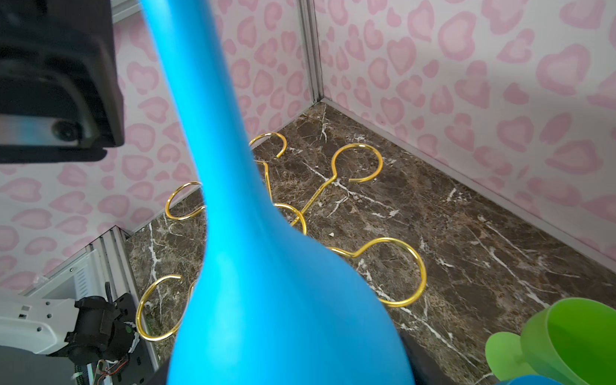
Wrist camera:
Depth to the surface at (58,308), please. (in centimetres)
About 34.8 centimetres.

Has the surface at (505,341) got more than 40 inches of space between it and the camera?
No.

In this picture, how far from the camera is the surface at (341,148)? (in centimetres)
Its depth is about 69.3 centimetres.

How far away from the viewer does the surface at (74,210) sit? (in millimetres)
585 millimetres from the camera.

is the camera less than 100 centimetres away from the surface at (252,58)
Yes.

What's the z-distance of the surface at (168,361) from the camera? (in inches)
It's 3.3 inches away.

